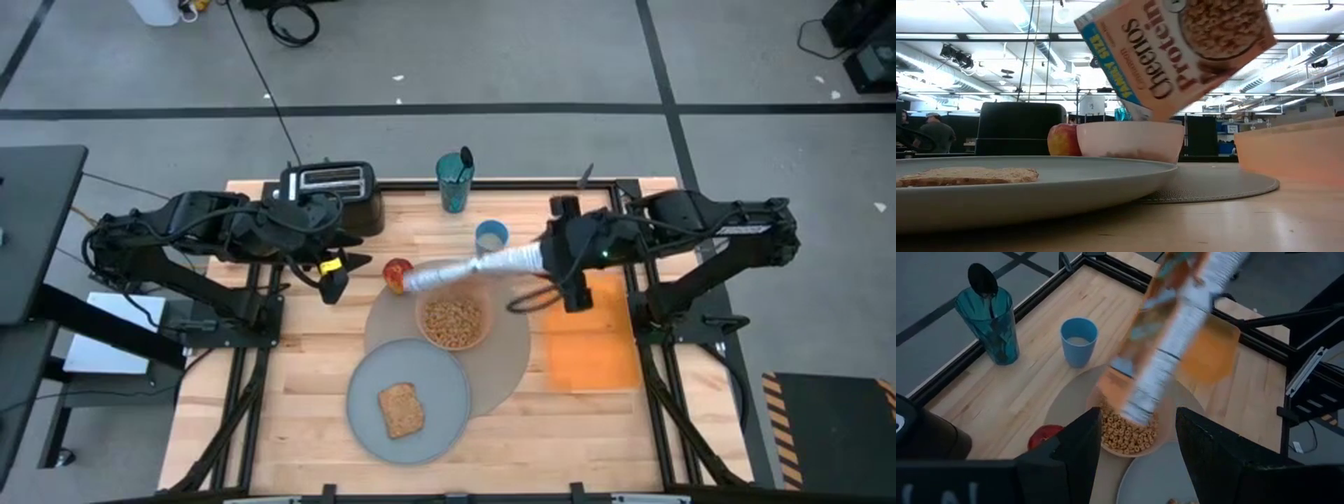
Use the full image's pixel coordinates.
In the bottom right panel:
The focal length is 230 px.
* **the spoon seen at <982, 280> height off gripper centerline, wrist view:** 8.5cm up
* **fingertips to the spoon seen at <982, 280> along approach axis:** 31.9cm
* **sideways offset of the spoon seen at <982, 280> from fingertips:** 24.8cm to the left
